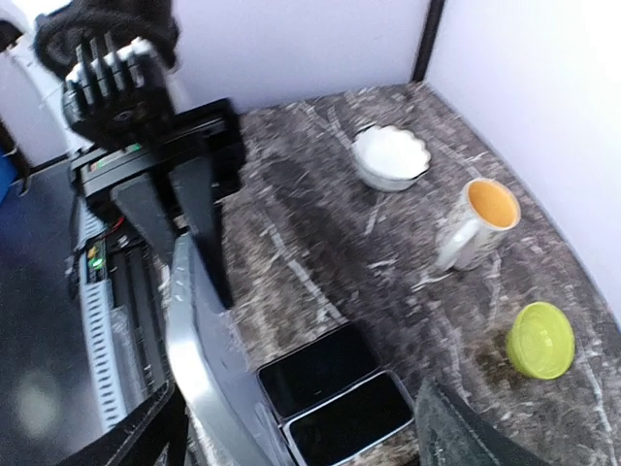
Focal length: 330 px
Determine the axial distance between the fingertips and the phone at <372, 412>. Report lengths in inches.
6.5 in
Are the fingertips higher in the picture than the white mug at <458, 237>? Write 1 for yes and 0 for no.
0
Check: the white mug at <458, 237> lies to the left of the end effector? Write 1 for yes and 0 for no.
0
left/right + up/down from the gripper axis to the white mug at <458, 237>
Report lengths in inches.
Right: 7.7 in and down: 3.3 in
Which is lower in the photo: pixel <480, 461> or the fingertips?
Pixel <480, 461>
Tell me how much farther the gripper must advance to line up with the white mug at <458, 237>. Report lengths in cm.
28.8 cm
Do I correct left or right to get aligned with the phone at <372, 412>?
Right
